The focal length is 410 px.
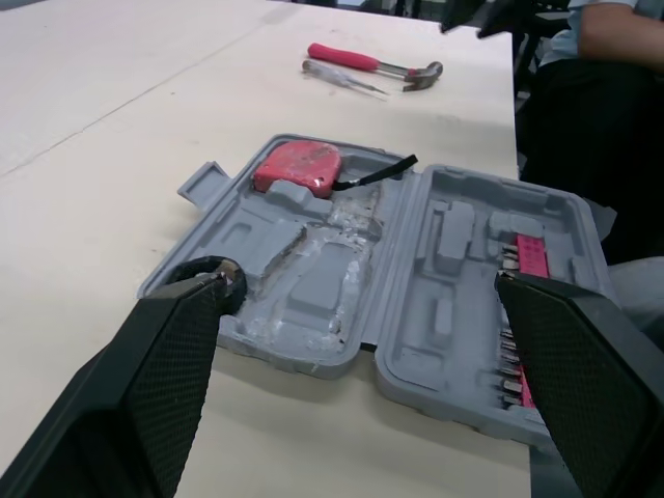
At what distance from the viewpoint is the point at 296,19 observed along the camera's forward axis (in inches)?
27.01

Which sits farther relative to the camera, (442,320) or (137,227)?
(137,227)

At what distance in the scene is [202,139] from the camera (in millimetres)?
372

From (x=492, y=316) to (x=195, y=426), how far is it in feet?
0.665

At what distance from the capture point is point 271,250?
252 millimetres

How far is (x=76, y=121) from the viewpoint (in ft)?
1.277

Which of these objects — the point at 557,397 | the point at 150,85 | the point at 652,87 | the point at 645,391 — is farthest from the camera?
the point at 652,87

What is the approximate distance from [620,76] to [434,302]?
860 millimetres

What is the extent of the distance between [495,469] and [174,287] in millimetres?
165

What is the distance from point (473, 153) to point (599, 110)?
2.085 ft

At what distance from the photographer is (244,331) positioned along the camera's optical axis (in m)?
0.216

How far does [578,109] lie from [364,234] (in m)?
0.808

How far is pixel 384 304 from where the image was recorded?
221 mm

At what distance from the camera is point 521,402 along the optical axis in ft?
0.603

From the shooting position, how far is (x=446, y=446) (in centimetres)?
18.4

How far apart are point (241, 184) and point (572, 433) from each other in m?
0.261

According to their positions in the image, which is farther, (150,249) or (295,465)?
(150,249)

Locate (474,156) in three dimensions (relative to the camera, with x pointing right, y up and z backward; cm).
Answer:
(13.6, 9.0, -37.9)

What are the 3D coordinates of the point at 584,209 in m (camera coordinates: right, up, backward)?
(0.182, 0.031, -0.286)

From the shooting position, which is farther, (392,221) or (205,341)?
(392,221)

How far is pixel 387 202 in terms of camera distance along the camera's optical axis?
29.3cm

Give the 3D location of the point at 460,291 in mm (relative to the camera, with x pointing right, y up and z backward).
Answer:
(81, -23, -250)

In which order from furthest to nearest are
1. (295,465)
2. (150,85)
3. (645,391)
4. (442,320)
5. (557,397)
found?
(150,85)
(442,320)
(295,465)
(557,397)
(645,391)
